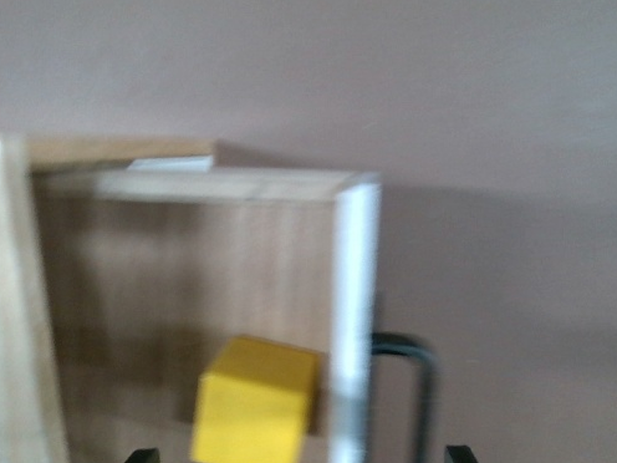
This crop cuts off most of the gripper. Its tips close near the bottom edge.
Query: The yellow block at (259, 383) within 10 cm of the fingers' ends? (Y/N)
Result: Y
